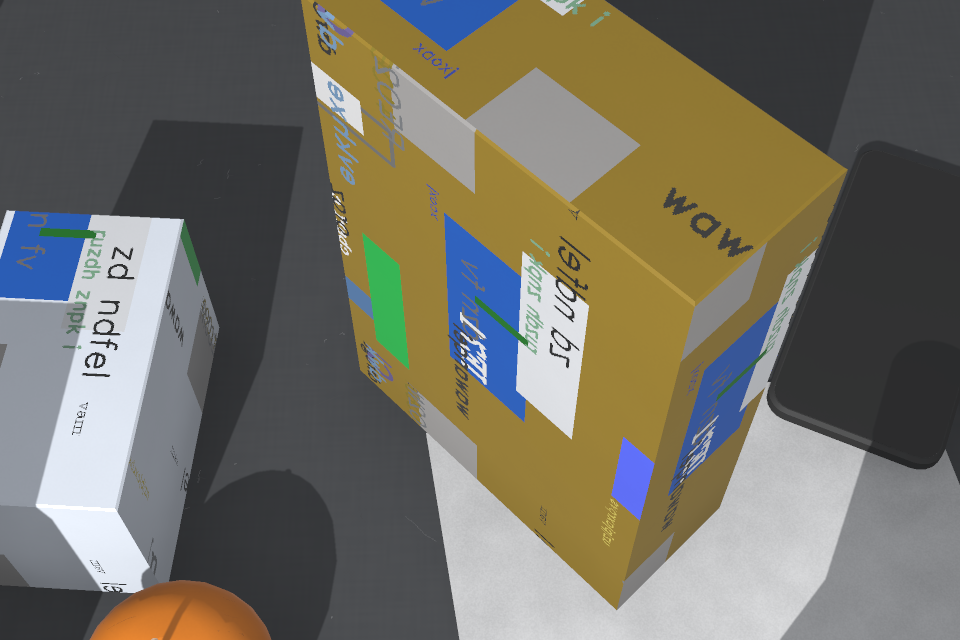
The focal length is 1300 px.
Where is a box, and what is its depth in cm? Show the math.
Location: (98, 396)
Edges: (109, 215), (109, 591)
Size in pixels = 591 - 215 = 376 px
Actual size ≈ 14.1 cm
Depth = focal length × actual size / size in pixels = 1300 × 14.1 / 376 = 48.8 cm
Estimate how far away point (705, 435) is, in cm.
40.7
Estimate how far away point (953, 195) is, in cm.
58.2
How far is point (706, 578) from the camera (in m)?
0.495
